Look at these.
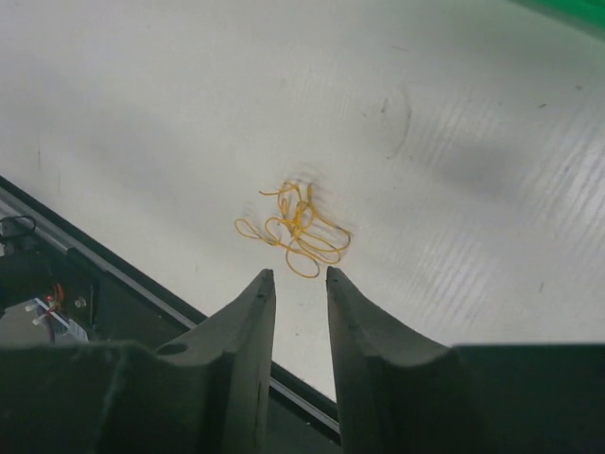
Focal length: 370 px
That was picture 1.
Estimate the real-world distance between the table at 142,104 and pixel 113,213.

Somewhere around 5.0 inches.

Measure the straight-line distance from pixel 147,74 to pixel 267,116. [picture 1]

About 5.1 inches, straight-line.

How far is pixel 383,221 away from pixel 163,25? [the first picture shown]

roughly 9.4 inches

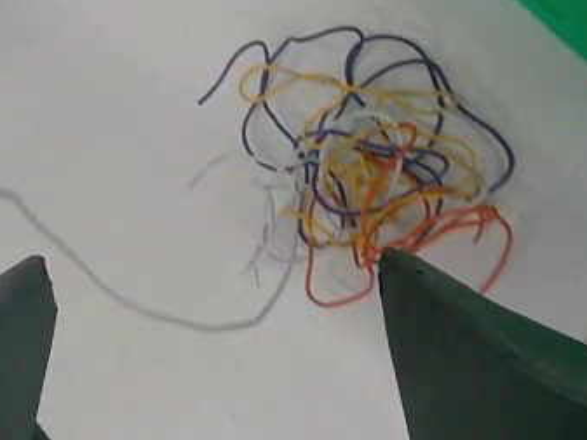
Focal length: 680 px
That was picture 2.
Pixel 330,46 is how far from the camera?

Approximately 11.6 inches.

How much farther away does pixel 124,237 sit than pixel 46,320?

The gap is 8.3 inches.

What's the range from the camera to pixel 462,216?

It's about 10.7 inches away.

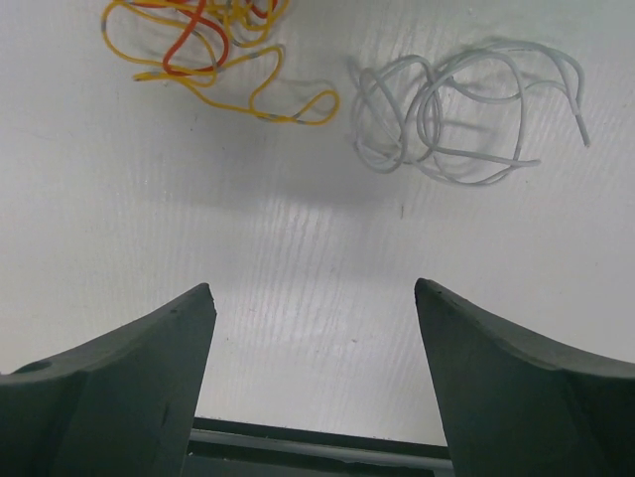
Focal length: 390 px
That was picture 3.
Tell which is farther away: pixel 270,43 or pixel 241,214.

The more distant is pixel 241,214.

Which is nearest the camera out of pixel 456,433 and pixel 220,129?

Pixel 456,433 is closer.

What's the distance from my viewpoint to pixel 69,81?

Roughly 6.3 inches from the viewpoint.

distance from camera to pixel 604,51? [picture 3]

Roughly 6.1 inches.

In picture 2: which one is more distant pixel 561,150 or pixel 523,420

My answer is pixel 561,150.

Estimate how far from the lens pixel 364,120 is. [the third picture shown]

It's about 6.6 inches away.

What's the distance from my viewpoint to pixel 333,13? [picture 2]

Depth: 11.5 inches.

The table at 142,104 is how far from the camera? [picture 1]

Looks like 13.1 inches.

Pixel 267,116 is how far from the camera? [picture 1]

Maybe 10.8 inches.

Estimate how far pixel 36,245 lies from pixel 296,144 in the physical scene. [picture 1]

Somewhere around 15.6 inches.

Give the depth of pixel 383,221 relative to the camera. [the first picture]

Its depth is about 9.9 inches.

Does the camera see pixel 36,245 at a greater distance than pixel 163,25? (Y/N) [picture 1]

Y

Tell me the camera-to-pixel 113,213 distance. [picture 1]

About 15.5 inches from the camera.

